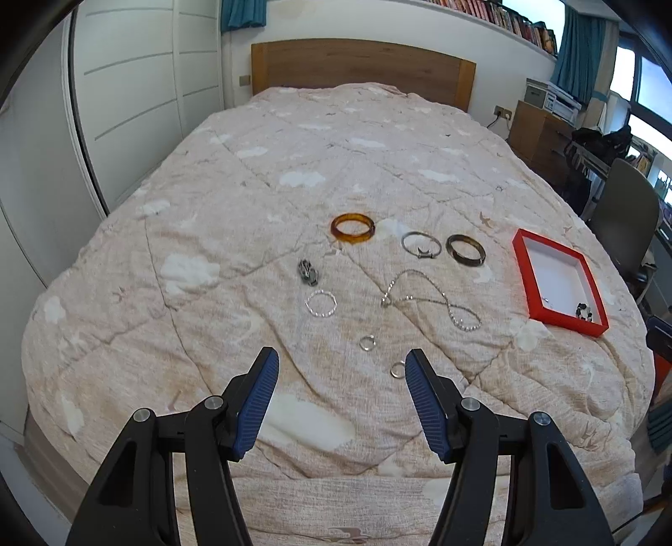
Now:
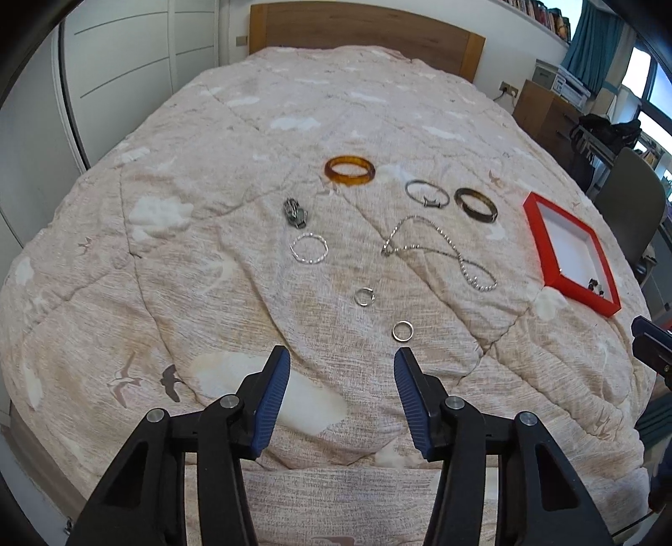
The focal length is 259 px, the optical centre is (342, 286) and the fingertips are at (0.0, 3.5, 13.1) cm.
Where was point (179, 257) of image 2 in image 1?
[212, 312]
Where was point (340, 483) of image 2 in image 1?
[350, 488]
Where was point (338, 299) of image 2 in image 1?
[346, 346]
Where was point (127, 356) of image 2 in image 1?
[173, 394]
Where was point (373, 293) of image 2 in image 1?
[374, 339]
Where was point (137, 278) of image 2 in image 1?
[175, 328]
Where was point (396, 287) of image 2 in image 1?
[393, 333]
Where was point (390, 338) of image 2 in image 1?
[389, 375]
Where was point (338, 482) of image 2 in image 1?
[348, 488]
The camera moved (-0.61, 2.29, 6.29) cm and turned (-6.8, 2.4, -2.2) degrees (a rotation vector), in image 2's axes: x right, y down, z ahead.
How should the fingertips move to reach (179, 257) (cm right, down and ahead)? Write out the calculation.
Same point in image 1: (212, 312)
Lens distortion: too large to triangulate
Depth ≈ 24.4 cm
Right of the camera ≈ -17.9 cm
Down from the camera ≈ -3.2 cm
From the fingertips = (right, down, depth) - fingertips = (-17.9, -3.2, 24.4) - (0.0, 3.5, 13.1) = (-17.9, -6.7, 11.3) cm
Between the fingers? no
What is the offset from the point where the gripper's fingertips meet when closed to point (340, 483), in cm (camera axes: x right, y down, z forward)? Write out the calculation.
Same point in image 1: (350, 488)
Lens distortion: too large to triangulate
Depth ≈ 14.4 cm
Right of the camera ≈ -0.1 cm
Down from the camera ≈ 13.9 cm
From the fingertips = (right, down, depth) - fingertips = (-0.1, 13.9, 14.4) - (0.0, 3.5, 13.1) = (-0.1, 10.4, 1.3) cm
Between the fingers? no
